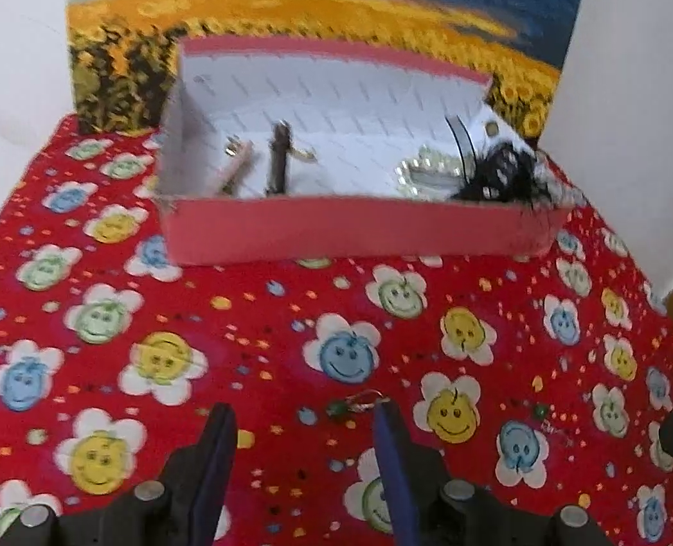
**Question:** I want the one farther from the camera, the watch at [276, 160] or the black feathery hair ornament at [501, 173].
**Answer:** the black feathery hair ornament

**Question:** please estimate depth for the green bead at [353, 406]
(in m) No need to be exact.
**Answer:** approx. 0.17 m

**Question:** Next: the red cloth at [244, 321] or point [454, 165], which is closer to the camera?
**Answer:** the red cloth at [244, 321]

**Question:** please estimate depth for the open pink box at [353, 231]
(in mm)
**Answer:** approx. 215 mm

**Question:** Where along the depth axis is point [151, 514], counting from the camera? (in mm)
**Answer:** approx. 61 mm

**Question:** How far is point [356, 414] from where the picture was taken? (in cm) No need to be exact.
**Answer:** approx. 17 cm

